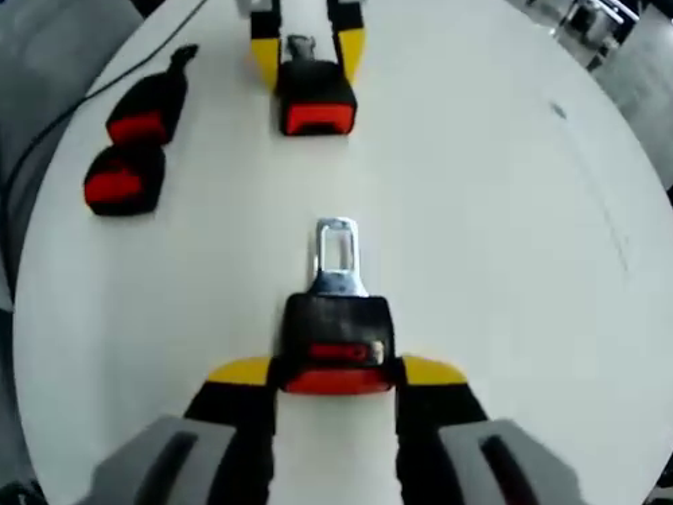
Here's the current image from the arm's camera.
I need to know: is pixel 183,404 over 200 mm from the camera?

no

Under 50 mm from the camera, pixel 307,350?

no

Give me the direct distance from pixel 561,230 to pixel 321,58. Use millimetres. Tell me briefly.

281 mm or so.

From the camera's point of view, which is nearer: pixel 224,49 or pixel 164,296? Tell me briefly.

Pixel 164,296 is closest.

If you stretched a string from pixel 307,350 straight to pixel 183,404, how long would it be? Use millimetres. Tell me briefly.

Best guess: 76 mm.

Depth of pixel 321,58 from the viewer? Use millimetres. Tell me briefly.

230 mm.

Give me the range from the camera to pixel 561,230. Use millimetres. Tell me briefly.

It's about 200 mm away.

